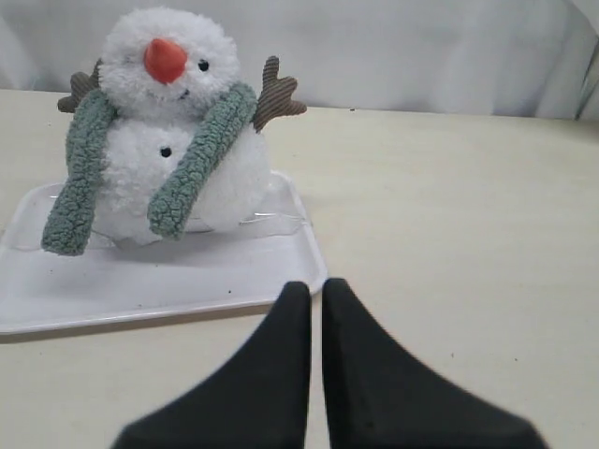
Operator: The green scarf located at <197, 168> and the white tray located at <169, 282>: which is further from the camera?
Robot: the white tray
